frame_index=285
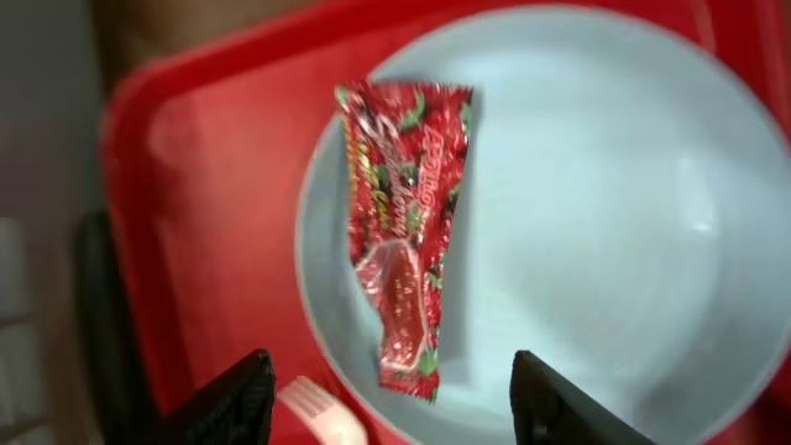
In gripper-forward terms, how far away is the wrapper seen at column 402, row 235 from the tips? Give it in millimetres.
83 mm

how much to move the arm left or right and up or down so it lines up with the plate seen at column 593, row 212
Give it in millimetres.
right: 81 mm, then up: 8 mm

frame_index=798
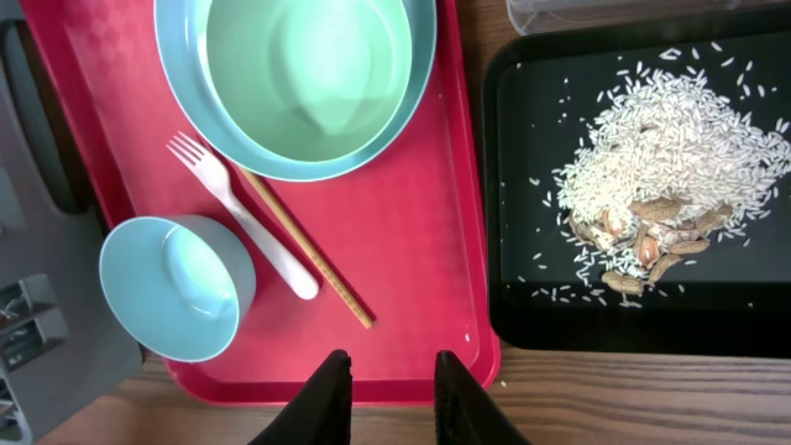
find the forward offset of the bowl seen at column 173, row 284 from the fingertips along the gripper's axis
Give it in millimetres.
222 mm

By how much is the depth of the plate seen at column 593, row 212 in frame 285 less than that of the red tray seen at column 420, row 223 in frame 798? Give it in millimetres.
127 mm

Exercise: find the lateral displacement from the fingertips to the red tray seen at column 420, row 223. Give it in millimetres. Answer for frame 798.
right: 19 mm

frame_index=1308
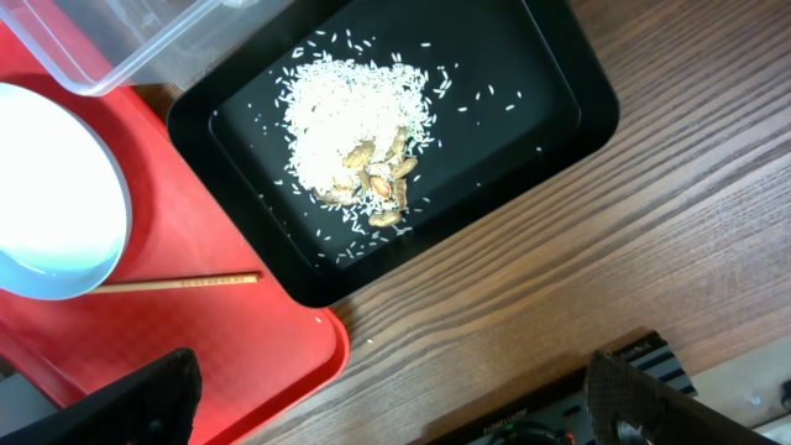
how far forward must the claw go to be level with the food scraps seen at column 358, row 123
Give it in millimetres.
236 mm

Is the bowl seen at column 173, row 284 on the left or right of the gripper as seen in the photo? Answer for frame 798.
left

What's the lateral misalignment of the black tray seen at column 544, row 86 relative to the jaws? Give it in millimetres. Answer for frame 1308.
right: 109 mm

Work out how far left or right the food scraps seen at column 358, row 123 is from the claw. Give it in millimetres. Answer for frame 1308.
left: 26 mm

